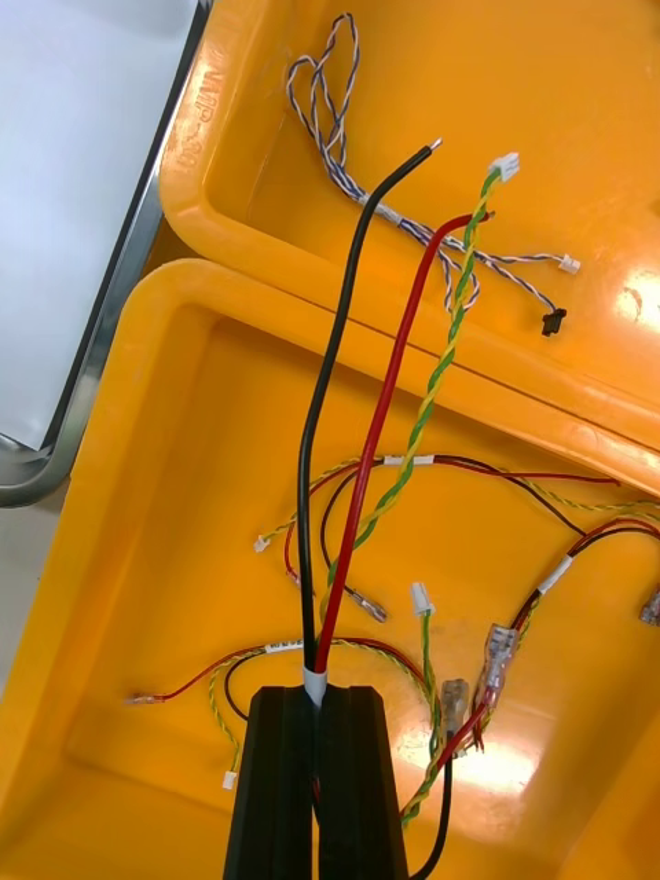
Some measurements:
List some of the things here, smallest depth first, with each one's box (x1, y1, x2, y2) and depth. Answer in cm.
- orange plastic tray: [161, 0, 660, 450]; 22.9 cm
- twisted blue white cable: [286, 12, 580, 312]; 23.5 cm
- metal tray: [0, 0, 212, 507]; 24.6 cm
- orange plastic tray: [0, 260, 660, 880]; 28.2 cm

